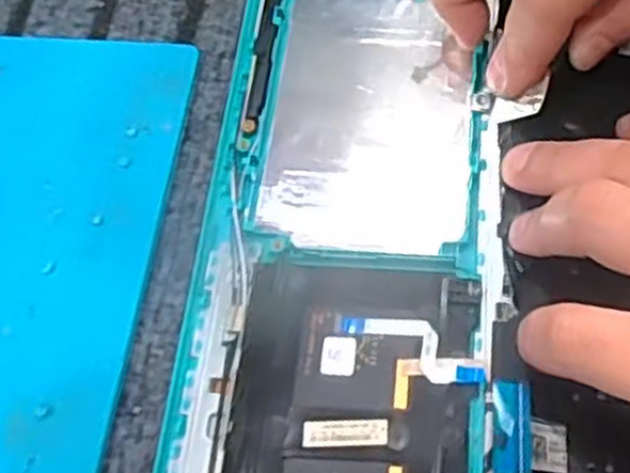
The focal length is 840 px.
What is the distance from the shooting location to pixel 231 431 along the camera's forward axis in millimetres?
267

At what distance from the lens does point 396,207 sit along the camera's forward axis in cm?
29.2

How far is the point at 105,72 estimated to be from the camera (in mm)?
331

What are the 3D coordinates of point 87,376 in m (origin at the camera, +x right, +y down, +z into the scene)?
(-0.070, 0.043, 0.288)

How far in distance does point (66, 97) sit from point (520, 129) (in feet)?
0.557

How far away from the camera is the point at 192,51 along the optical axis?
0.330 metres

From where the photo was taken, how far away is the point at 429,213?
28.8cm

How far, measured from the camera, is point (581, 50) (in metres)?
0.270

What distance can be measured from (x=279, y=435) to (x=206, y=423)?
0.022 metres

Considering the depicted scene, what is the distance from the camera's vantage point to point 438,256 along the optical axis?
28.1 cm

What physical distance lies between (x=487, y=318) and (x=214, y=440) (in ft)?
0.298

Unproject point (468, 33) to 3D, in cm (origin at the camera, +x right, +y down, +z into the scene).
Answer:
(5.7, -7.5, 30.1)

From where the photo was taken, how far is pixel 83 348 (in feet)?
0.956

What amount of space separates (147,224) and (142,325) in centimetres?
3.6

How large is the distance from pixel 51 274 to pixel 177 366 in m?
0.055

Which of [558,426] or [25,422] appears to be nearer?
[558,426]

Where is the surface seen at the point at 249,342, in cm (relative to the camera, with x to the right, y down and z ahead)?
(-1.9, 3.2, 27.5)

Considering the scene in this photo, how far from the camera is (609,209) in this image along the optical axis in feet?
0.713

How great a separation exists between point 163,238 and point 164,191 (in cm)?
1.8
